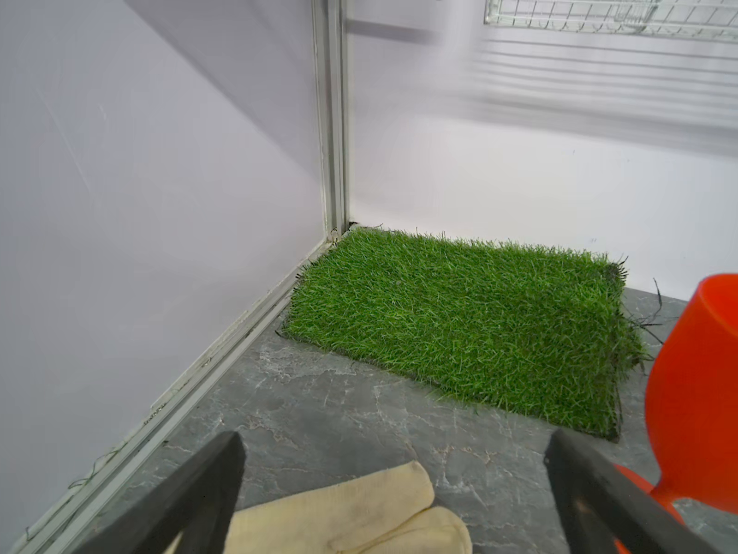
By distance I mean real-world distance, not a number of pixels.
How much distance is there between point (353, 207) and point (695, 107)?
454mm

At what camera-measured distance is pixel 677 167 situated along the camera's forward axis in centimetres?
35.9

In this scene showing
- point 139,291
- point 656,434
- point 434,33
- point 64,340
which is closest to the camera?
point 656,434

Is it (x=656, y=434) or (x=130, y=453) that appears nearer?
(x=656, y=434)

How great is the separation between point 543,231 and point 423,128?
227 millimetres

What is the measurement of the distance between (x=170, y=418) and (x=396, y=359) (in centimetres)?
19.7

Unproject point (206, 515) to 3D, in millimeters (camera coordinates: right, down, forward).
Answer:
(-40, 55, 79)

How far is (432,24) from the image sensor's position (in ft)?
1.229

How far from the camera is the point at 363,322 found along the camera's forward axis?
311mm

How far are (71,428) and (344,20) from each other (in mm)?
488

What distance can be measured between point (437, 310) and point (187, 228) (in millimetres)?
254

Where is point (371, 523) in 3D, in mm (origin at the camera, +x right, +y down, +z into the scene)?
(2, 146, 199)

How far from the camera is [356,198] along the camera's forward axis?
1.735ft

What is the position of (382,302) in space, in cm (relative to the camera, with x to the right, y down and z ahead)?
(1.5, 2.4, 32.4)

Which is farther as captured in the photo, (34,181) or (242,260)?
(242,260)

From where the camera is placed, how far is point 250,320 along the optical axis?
1.249ft

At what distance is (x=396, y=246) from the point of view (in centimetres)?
39.5

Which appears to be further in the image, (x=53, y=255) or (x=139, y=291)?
(x=139, y=291)

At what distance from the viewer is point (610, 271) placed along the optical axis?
0.344 metres

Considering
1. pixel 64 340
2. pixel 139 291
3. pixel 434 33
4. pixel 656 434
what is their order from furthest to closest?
pixel 434 33
pixel 139 291
pixel 64 340
pixel 656 434

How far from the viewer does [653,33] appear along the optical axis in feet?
0.924

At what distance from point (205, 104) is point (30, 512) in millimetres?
321

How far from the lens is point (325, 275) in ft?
1.152
